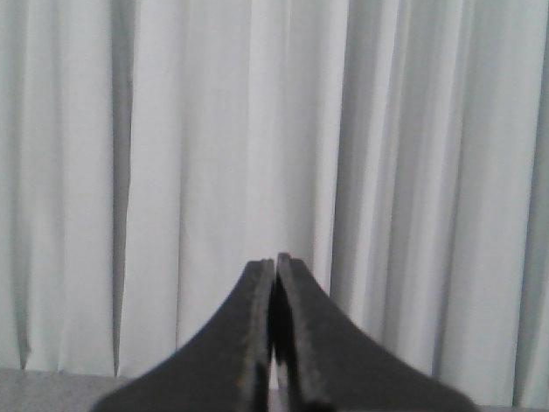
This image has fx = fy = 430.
- sensor-to-surface at (492, 114) distance: 0.705 m
- the surface at (142, 80) depth (from camera): 0.636 m
- measured depth of the surface at (182, 69): 0.656 m
- the surface at (81, 159) range from camera: 0.644 m
- the surface at (48, 188) distance from viewpoint: 0.659 m
- camera-to-surface at (265, 245) distance: 0.673 m
